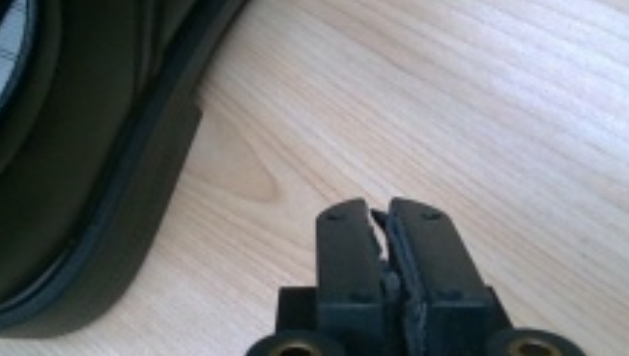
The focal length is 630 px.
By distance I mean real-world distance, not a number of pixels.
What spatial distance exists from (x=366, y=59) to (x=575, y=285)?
93mm

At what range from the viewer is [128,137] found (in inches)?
6.88

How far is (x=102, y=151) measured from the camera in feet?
0.54

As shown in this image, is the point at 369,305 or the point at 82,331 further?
the point at 82,331

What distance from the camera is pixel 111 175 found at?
0.565 ft

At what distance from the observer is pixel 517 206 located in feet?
0.61

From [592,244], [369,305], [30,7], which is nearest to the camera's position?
[369,305]

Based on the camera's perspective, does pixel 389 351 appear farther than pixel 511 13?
No

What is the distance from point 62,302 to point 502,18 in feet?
0.51

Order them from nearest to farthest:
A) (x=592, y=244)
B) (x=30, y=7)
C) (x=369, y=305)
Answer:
(x=369, y=305)
(x=30, y=7)
(x=592, y=244)

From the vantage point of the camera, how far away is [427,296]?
0.256ft

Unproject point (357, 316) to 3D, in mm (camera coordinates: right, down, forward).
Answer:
(5, 17, 77)

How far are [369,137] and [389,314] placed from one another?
0.12m

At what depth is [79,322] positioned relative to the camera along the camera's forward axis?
18.9 centimetres

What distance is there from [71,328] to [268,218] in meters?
0.07

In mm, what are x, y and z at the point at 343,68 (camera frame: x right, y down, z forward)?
(10, -35, 204)

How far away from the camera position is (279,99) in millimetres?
206

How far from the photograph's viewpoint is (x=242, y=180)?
0.20 m

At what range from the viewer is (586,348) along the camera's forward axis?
0.17 m

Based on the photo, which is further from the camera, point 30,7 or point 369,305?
point 30,7

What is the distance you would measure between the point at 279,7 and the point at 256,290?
9.4cm

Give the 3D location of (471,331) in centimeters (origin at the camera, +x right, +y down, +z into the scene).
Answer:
(1.9, 1.9, 7.6)

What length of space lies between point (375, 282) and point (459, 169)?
0.378 feet
